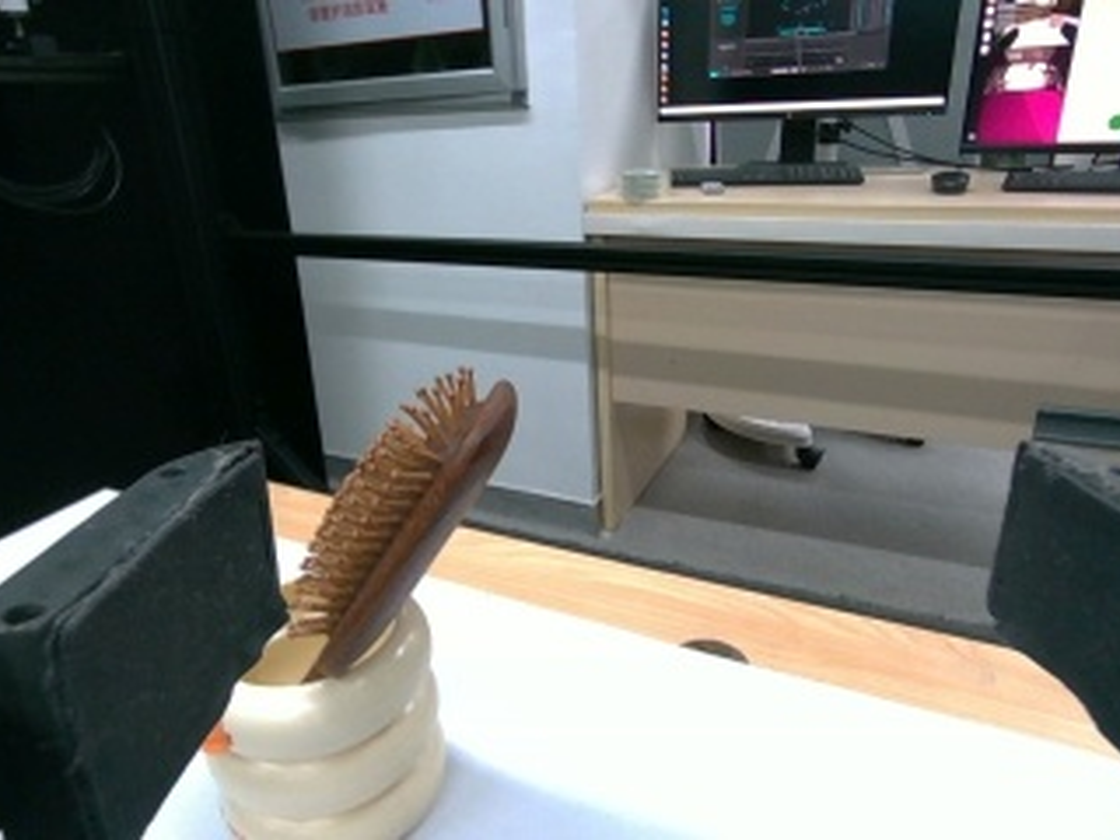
How far does the brush lie from the point of view of this shot? Use cm. Roughly is fine.
Approximately 26 cm.
What size is the brush along its longest edge? Use cm. Roughly is fine.
Approximately 11 cm.
